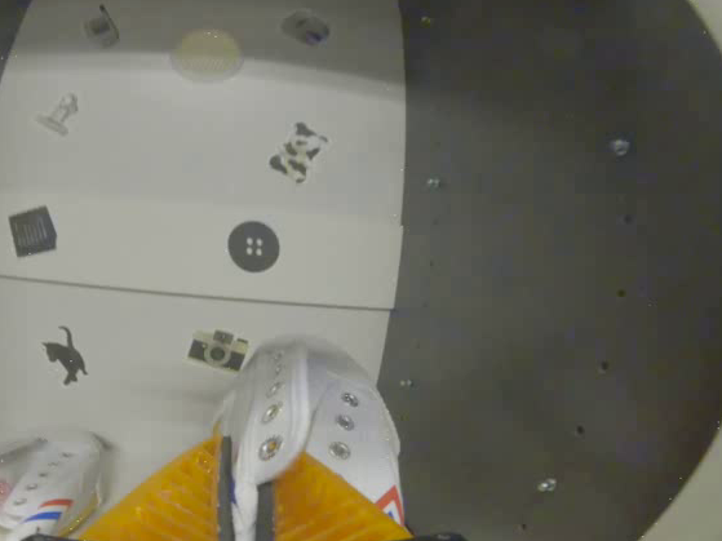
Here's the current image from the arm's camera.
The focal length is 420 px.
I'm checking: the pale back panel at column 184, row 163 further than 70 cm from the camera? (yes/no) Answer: no
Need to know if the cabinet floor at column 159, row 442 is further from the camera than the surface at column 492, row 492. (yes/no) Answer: yes
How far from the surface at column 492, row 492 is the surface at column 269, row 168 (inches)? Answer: Straight line: 11 in.
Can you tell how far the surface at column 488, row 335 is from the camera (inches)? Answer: Depth: 8 in.
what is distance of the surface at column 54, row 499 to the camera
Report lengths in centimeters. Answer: 15 cm from the camera.
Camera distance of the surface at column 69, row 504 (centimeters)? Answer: Somewhere near 16 cm.
